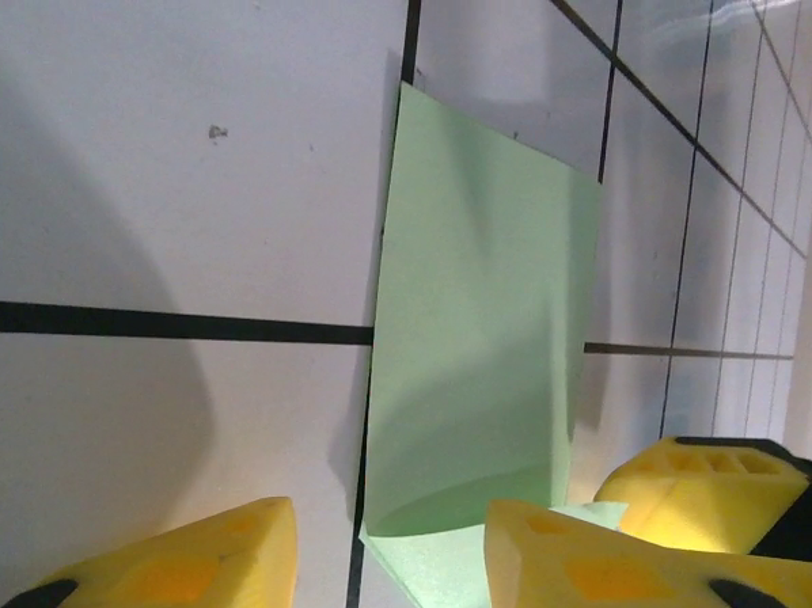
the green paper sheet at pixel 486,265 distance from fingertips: 7.5 cm
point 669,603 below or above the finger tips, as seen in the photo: below
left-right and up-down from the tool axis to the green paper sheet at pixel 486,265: right by 2.6 cm and up by 2.4 cm
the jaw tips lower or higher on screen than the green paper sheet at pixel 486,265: lower
